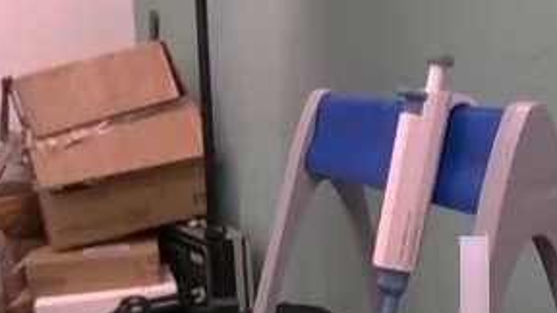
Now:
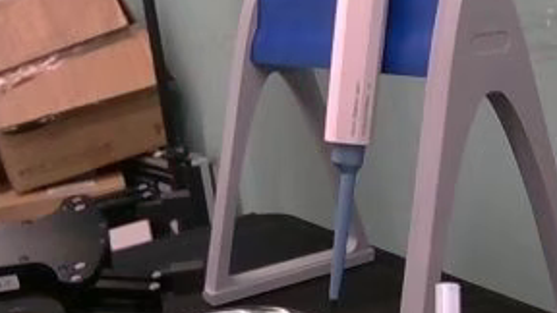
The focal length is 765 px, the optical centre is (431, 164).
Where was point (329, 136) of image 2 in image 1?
[378, 260]
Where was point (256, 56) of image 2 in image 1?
[310, 166]
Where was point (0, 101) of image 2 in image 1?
[50, 161]
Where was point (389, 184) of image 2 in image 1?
[419, 280]
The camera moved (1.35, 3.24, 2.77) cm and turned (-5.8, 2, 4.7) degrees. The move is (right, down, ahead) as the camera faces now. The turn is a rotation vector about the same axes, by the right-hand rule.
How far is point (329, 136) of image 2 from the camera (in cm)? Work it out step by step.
In image 1: (378, 260)
Lens distortion: small
With the camera's turn undone = (378, 260) rotated by (5.8, -2, -4.7) degrees = (356, 187)
Parallax in y = 187 - 136 = 51 px
Pixels from centre = 187 - 164 = 23 px
Depth = (focal length * move down - pixels from centre * move ahead) / parallax = (765 * 3.24 - 23 * 2.77) / 51 = (2478.6 - 63.71) / 51 = 2414.89 / 51 = 47.4 cm
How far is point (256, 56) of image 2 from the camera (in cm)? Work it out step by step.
In image 1: (310, 166)
Lens distortion: small
With the camera's turn undone = (310, 166) rotated by (5.8, -2, -4.7) degrees = (279, 99)
Parallax in y = 99 - 56 = 43 px
Pixels from centre = 99 - 164 = -65 px
Depth = (focal length * move down - pixels from centre * move ahead) / parallax = (765 * 3.24 - (-65) * 2.77) / 43 = (2478.6 - (-180.05)) / 43 = 2658.65 / 43 = 61.8 cm
